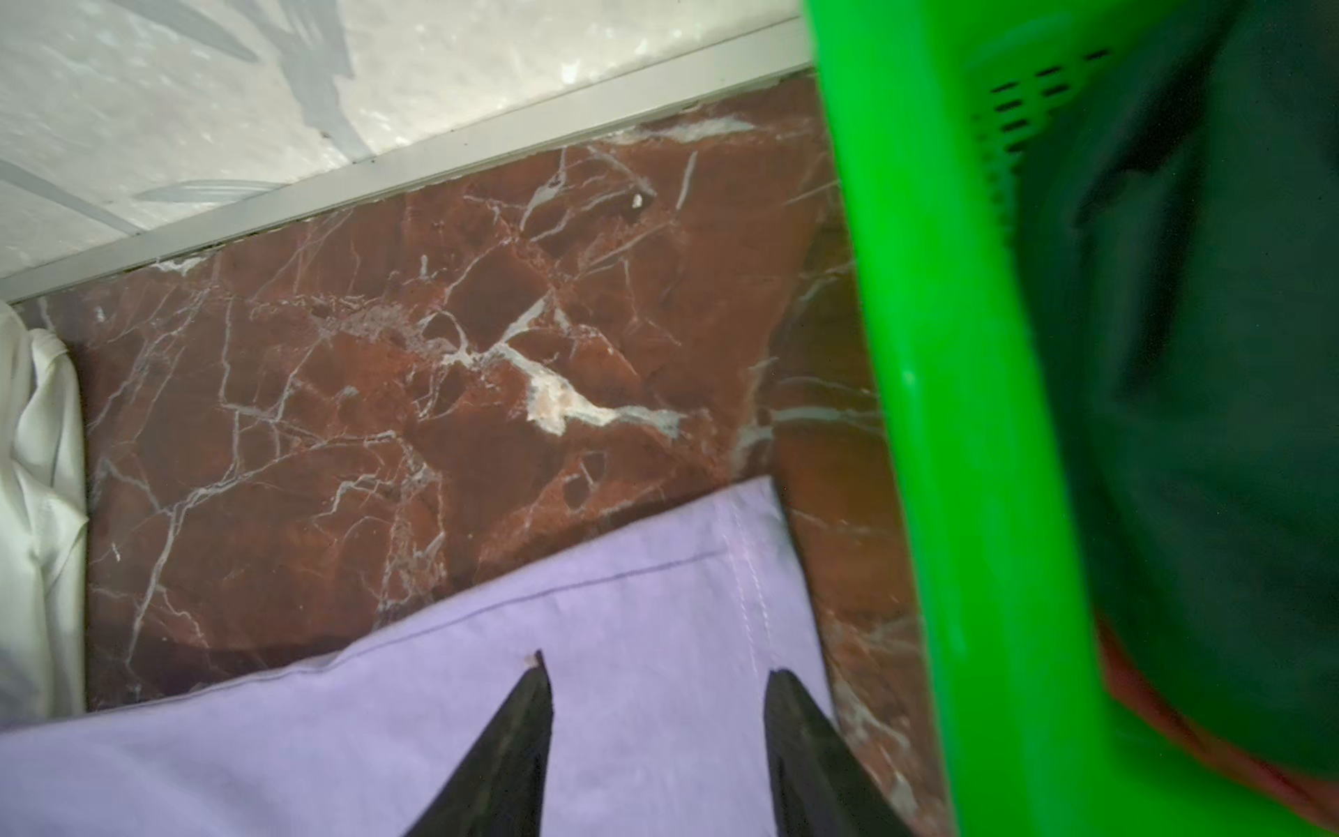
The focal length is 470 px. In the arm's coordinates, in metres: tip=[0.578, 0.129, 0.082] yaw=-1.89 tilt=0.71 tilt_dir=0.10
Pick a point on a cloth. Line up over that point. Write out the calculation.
Cloth: pixel (662, 617)
Where the gripper would land: (713, 618)
Gap right in the picture: about -0.018 m
Gap up in the picture: about -0.001 m
Picture right, in the arm's axes = (cos(yaw), sin(yaw)) = (cos(-1.89), sin(-1.89)) = (-0.314, -0.949)
Picture up, in the arm's axes = (-sin(yaw), cos(yaw)) = (0.949, -0.314)
Move = gap right * picture right + gap up * picture up = -0.018 * (-0.314, -0.949) + (-0.001) * (0.949, -0.314) = (0.005, 0.017) m
Goal = tip + move = (0.578, 0.129) + (0.005, 0.017) = (0.583, 0.146) m
Distance to move = sqrt(0.005^2 + 0.017^2) = 0.018 m
Already lined up (within 0.02 m)? 0.018 < 0.02, so yes
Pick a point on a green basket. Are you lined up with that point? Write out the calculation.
Green basket: pixel (946, 79)
Where the gripper would land: (713, 618)
Gap right in the picture: about 0.054 m
Gap up in the picture: about 0.087 m
Picture right, in the arm's axes = (cos(yaw), sin(yaw)) = (cos(-1.89), sin(-1.89)) = (-0.314, -0.949)
Picture up, in the arm's axes = (-sin(yaw), cos(yaw)) = (0.949, -0.314)
Move = gap right * picture right + gap up * picture up = 0.054 * (-0.314, -0.949) + 0.087 * (0.949, -0.314) = (0.066, -0.079) m
Goal = tip + move = (0.578, 0.129) + (0.066, -0.079) = (0.644, 0.050) m
Distance to move = sqrt(0.066^2 + (-0.079)^2) = 0.103 m
Lined up (within 0.02 m)? 0.103 >= 0.02, so no
